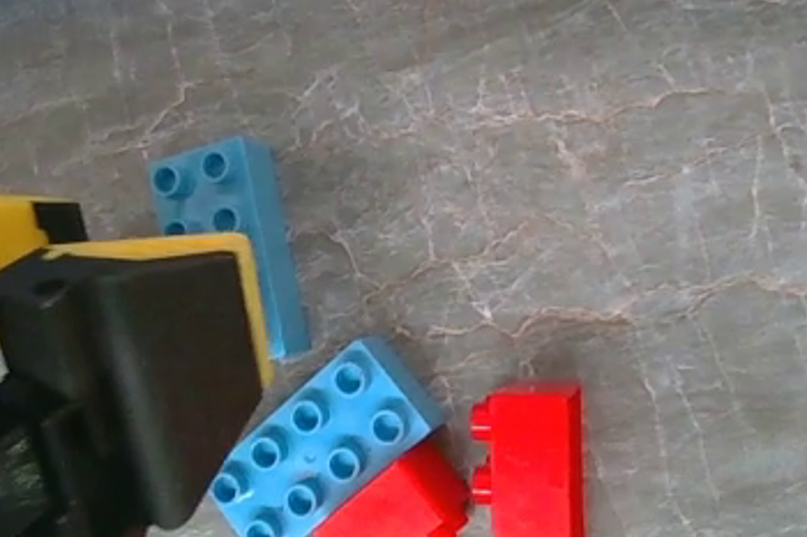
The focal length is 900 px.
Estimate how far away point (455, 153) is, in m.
0.26
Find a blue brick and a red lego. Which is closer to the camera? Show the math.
Blue brick: pixel (363, 409), depth ≈ 24.2 cm
Red lego: pixel (533, 482), depth ≈ 21.5 cm
Compare the depths: 21.5 < 24.2
Answer: red lego
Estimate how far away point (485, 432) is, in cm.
22.3
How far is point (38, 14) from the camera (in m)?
0.30
